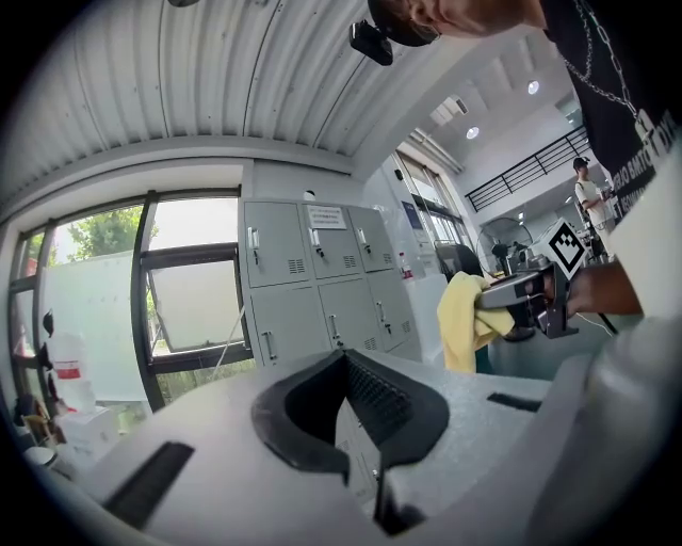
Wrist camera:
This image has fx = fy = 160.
depth to the spot at (x=362, y=220) (feet)	3.3
the spot at (x=201, y=192) camera range (feet)	4.0
the spot at (x=206, y=320)–the spot at (x=236, y=139) distance (feet)	5.3
distant one of the spot at (x=487, y=254), the spot at (x=236, y=139)	spot at (x=487, y=254)
deeper object, the spot at (x=206, y=320) vs the spot at (x=254, y=170)	spot at (x=254, y=170)
spatial distance the spot at (x=487, y=254) to the spot at (x=483, y=223) (feet)	4.0
viewer distance to the spot at (x=483, y=223) (feet)	14.8
